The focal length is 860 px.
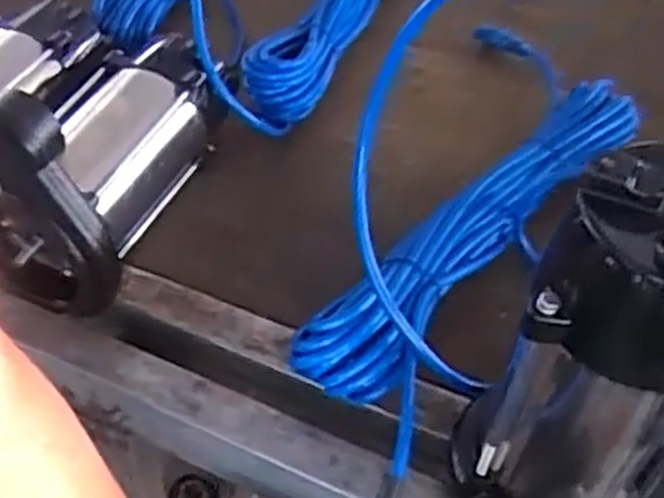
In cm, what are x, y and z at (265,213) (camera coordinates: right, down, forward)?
(-5.4, -2.9, 68.5)

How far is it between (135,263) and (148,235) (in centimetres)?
2.9

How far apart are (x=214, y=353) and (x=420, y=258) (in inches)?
6.09

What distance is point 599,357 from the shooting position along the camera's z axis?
1.217 feet

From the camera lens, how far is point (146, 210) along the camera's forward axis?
0.628 meters

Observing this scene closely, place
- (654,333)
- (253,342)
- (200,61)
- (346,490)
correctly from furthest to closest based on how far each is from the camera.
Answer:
1. (200,61)
2. (253,342)
3. (346,490)
4. (654,333)

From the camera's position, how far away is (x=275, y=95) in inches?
27.78

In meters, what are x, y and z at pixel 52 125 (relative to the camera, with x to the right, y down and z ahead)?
(-0.165, -0.073, 0.492)

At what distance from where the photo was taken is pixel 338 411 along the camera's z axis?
58.7 centimetres

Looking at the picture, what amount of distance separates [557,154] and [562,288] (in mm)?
272

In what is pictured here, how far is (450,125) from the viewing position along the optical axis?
2.498ft

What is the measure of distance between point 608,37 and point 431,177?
242mm

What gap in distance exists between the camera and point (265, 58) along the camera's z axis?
70.5cm

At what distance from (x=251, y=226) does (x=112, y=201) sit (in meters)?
0.126

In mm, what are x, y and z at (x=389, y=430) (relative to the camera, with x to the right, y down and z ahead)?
(38, 123, 587)

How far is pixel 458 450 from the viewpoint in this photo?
552 mm

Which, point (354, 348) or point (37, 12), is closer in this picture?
point (354, 348)

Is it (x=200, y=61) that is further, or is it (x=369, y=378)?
(x=200, y=61)

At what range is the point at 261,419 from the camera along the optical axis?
547 millimetres

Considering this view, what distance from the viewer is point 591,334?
14.44 inches

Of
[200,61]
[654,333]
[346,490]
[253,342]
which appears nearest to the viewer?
[654,333]

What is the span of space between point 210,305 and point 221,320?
0.014 metres
